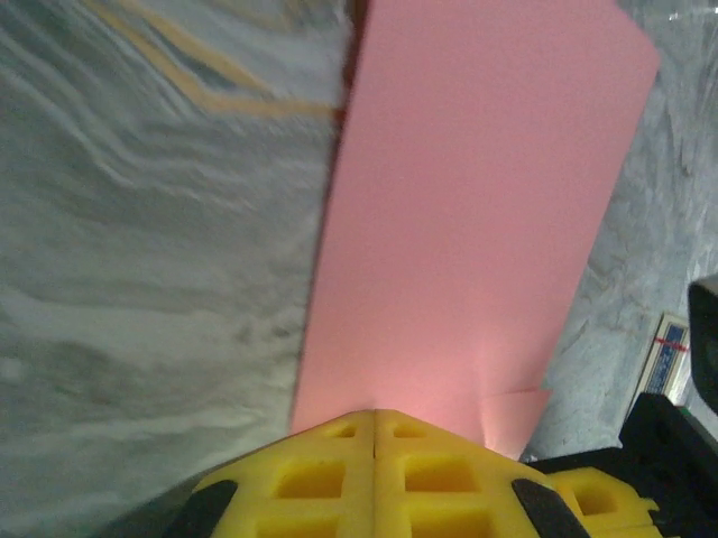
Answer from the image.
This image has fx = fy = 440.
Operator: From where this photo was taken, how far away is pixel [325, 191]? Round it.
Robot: 7 cm.
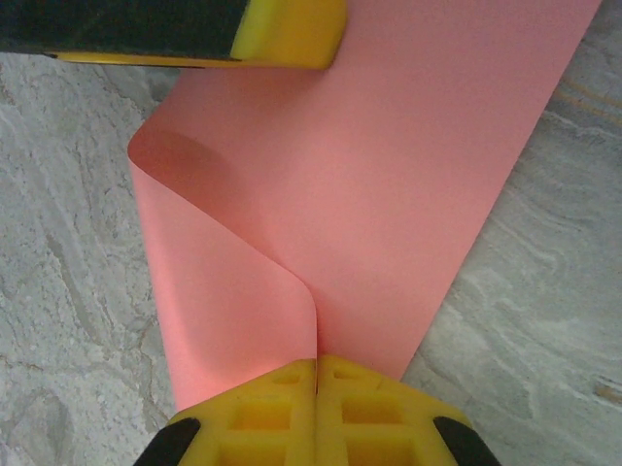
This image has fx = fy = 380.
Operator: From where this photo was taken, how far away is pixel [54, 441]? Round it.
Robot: 13 cm.
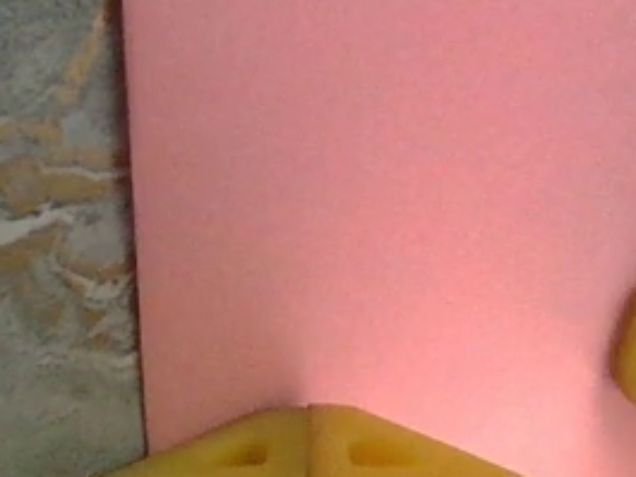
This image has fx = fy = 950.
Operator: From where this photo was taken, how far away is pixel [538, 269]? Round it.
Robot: 11 cm.
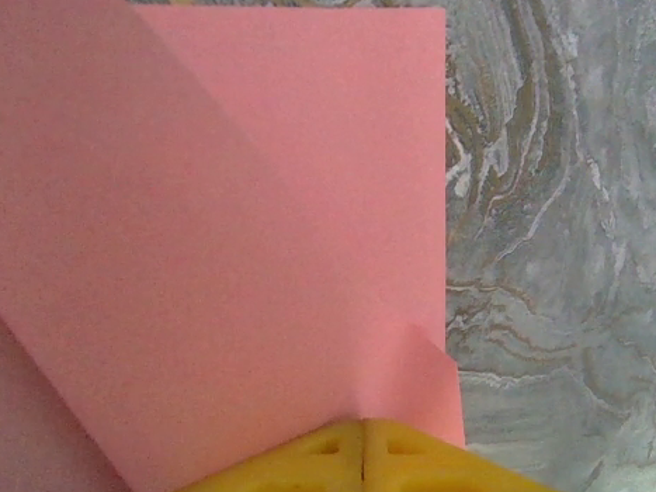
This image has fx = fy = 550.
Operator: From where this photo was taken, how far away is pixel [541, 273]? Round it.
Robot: 12 cm.
